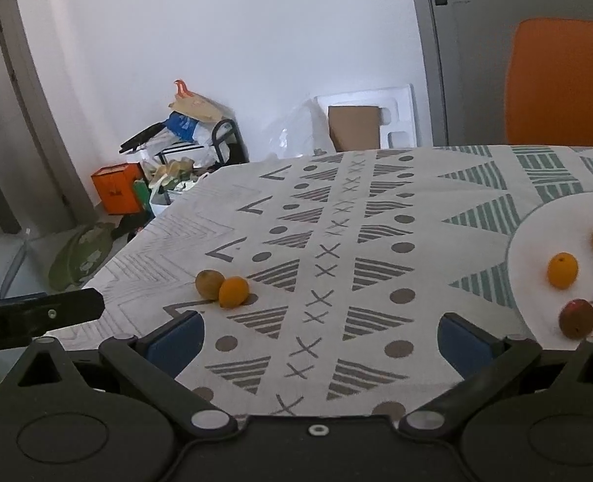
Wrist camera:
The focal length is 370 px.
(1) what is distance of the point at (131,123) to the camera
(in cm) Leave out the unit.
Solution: 216.3
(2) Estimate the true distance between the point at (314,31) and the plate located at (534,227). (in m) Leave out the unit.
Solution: 1.578
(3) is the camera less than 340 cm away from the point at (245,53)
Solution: Yep
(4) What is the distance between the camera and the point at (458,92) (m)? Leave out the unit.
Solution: 1.413
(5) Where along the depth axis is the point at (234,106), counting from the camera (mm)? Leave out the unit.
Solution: 1859
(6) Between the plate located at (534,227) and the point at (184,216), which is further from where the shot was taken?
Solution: point at (184,216)
